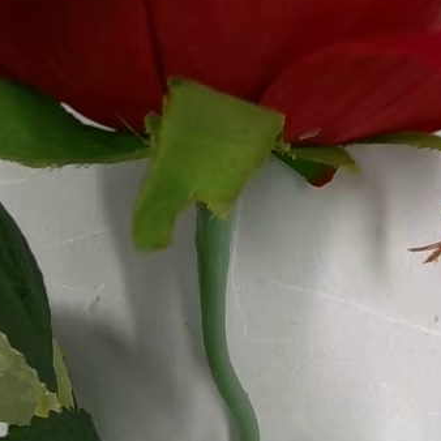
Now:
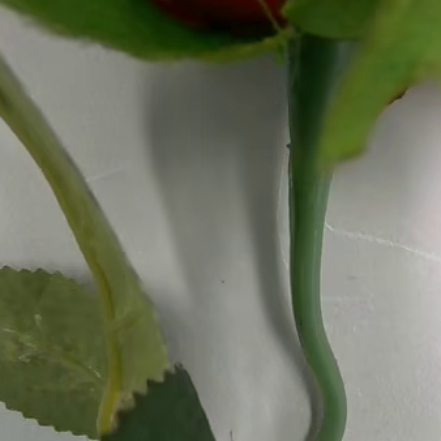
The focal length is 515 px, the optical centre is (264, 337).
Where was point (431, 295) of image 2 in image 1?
[362, 339]
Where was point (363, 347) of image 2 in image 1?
[305, 382]
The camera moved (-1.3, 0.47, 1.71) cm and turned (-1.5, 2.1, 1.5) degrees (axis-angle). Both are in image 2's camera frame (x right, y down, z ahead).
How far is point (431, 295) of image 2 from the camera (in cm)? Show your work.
Match in image 1: (362, 339)
Lens distortion: small
Without the rotation = (362, 339) rotated by (1.5, -2.1, -1.5) degrees = (342, 323)
Parallax in x = 342 - 431 = -89 px
Pixels from centre = 342 - 264 = 78 px
Depth = (focal length · move right - pixels from centre · move ahead) / parallax = (515 · (-1.3) - 78 · 1.71) / (-89) = (-669.5 - 133.38) / (-89) = -802.88 / (-89) = 9.0 cm
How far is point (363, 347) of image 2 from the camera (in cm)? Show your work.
Match in image 1: (305, 382)
Lens distortion: small
Without the rotation = (305, 382) rotated by (1.5, -2.1, -1.5) degrees = (287, 368)
Parallax in x = 287 - 363 = -76 px
Pixels from centre = 287 - 264 = 23 px
Depth = (focal length · move right - pixels from centre · move ahead) / parallax = (515 · (-1.3) - 23 · 1.71) / (-76) = (-669.5 - 39.33) / (-76) = -708.83 / (-76) = 9.3 cm
